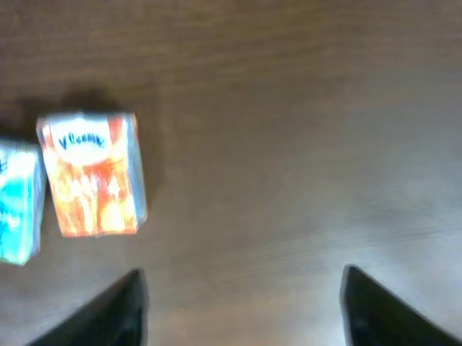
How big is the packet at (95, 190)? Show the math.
Physical size ≈ 7.8 cm
Endpoints: (84, 113), (102, 234)
Apparent size = √((102 - 84)² + (234 - 113)²) = 122 px
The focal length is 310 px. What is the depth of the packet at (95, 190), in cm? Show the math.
Distance = focal length · physical size / apparent size = 310 · 7.8 / 122 = 19.8 cm
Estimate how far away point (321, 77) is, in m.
0.213
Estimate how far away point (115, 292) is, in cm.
7.6
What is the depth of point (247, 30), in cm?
19.8
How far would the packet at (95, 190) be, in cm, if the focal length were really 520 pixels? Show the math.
Distance = focal length · physical size / apparent size = 520 · 7.8 / 122 = 33.2 cm
